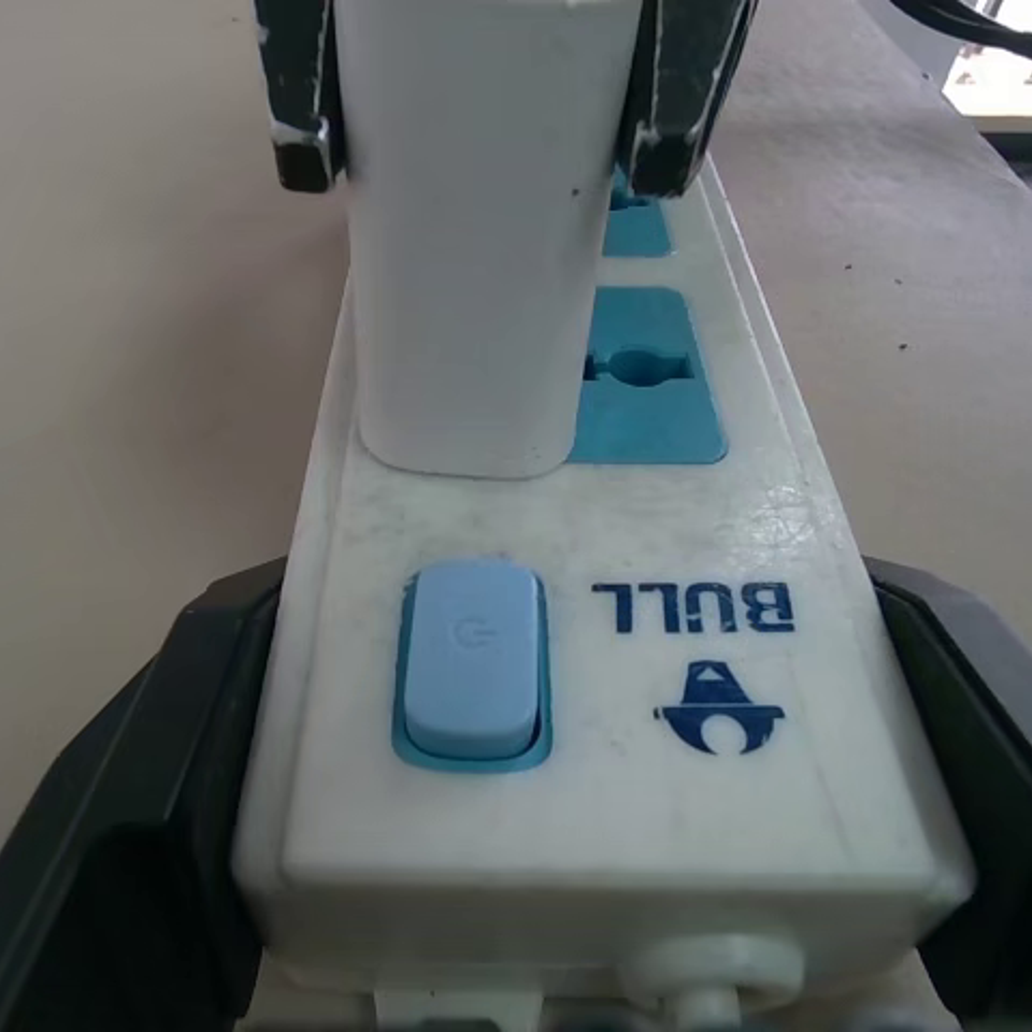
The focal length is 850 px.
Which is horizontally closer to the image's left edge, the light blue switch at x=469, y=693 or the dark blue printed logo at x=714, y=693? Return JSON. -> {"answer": "the light blue switch"}
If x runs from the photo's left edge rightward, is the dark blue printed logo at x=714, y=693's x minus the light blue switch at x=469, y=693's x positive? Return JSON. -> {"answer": "yes"}
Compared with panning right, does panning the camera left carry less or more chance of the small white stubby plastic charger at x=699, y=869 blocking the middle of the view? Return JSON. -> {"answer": "less"}
